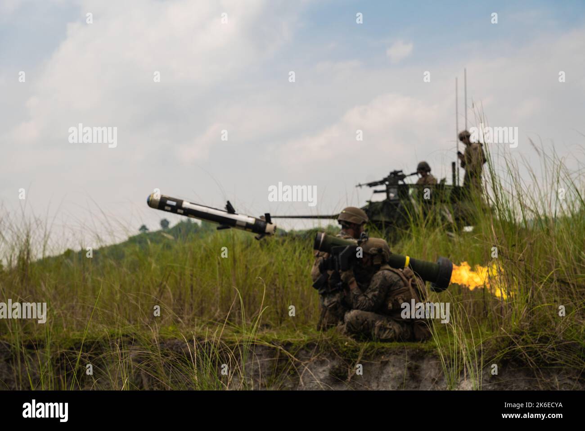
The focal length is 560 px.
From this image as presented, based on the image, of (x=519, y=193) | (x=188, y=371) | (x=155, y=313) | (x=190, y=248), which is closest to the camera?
(x=188, y=371)

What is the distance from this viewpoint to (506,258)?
18.3ft

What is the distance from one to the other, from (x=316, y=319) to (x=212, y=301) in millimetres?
1450

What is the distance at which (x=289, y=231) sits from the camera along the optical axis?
955 cm

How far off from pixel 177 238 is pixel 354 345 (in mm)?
4271

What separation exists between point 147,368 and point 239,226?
1.72m

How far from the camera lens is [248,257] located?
8070mm

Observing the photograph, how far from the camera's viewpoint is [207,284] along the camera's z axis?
7902 mm

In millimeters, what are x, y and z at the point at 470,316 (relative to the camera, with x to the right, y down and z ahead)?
(1985, 1127, 6223)

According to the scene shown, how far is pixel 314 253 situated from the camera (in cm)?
649

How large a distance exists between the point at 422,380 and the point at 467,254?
268 centimetres

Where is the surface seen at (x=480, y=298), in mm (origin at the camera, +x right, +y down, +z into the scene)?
(2167, 955, 6418)

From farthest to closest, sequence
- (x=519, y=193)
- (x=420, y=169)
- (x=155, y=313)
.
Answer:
(x=420, y=169) → (x=155, y=313) → (x=519, y=193)

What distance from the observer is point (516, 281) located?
5461 mm

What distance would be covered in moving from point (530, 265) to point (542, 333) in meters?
0.76

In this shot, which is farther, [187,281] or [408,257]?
[187,281]

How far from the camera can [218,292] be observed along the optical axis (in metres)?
7.64

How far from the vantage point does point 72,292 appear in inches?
327

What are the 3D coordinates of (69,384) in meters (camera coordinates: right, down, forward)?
(-2.43, 1.84, 6.07)

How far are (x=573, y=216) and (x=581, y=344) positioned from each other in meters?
1.62

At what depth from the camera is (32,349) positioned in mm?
6773

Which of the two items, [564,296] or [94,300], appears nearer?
[564,296]

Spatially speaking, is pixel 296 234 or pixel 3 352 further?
pixel 296 234
